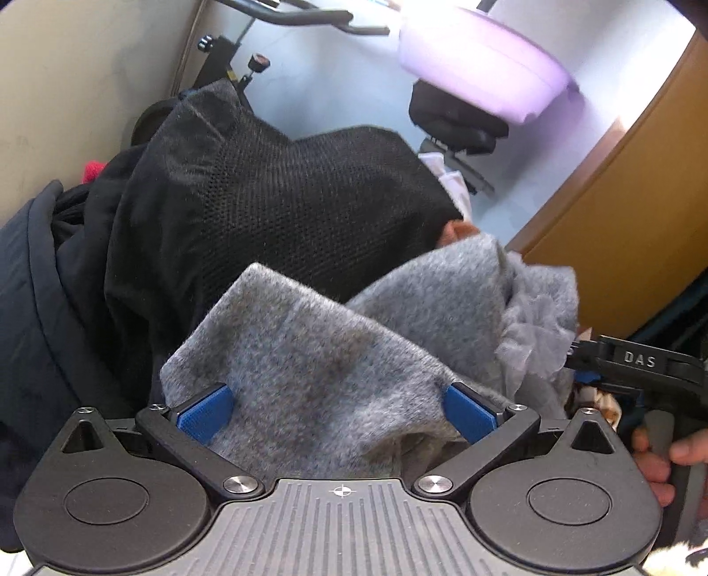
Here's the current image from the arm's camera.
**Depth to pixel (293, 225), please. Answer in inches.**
6.7 in

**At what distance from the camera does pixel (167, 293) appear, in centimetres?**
16.0 cm

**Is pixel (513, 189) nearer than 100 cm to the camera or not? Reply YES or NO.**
YES

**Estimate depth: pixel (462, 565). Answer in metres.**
0.037 m

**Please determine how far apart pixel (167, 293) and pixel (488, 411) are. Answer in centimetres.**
16.0 cm

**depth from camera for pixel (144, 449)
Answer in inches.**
3.1 in

